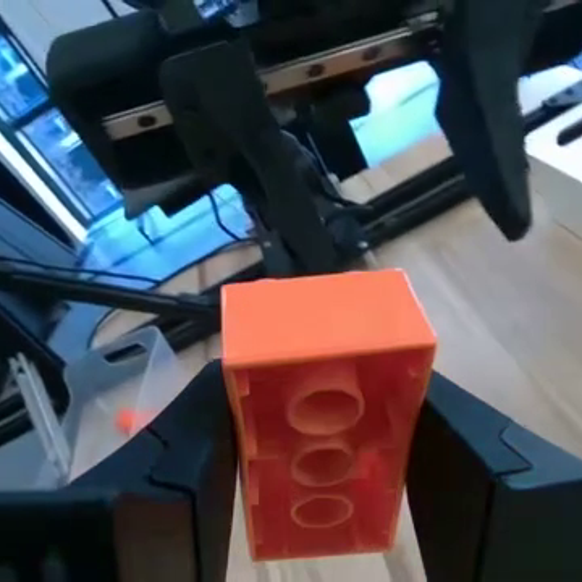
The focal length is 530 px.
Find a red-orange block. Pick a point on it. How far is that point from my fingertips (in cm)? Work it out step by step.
Where the fingertips would meet: at (312, 381), depth ≈ 10.9 cm
Red-orange block: at (328, 337), depth ≈ 8.0 cm
Ahead = object depth - fingertip depth = 8.0 - 10.9 = -2.9 cm
Right of the fingertips ≈ 0.0 cm
Down from the fingertips ≈ -1.2 cm
Distance = √(ahead² + right² + down²) = √((-2.9)² + 0.0² + (-1.2)²) = 3.1 cm
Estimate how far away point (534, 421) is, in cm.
38.0
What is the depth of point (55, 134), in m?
3.482
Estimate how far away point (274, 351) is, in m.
0.078
